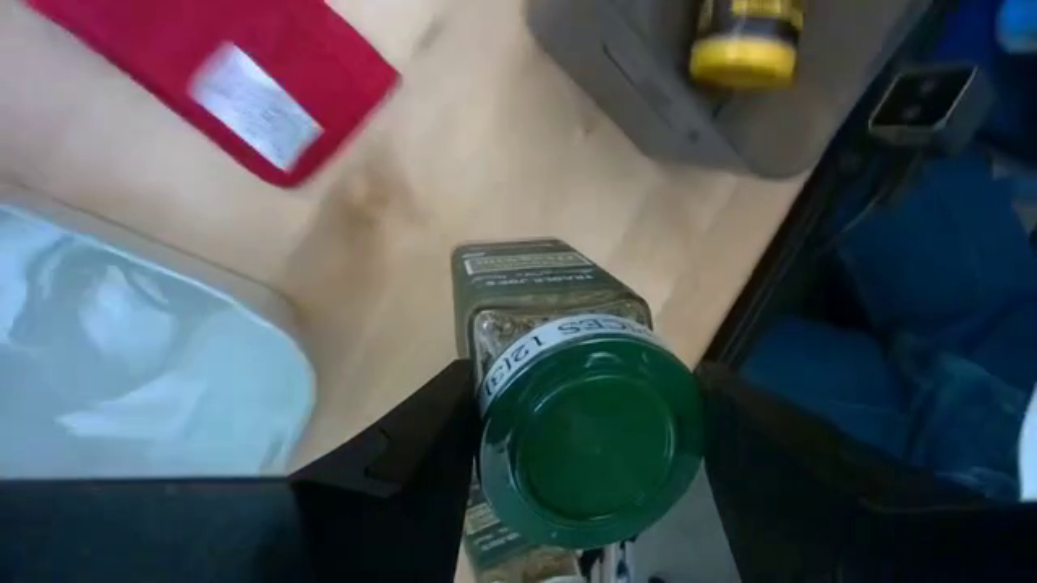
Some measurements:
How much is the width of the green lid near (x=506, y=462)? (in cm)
Probably around 4.2 cm.

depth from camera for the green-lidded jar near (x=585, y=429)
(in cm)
The green-lidded jar near (x=585, y=429) sits about 9.1 cm away.

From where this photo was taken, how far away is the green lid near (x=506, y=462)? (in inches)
About 3.5 in from the camera.

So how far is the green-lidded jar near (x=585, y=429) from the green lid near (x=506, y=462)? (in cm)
It's about 1.5 cm.

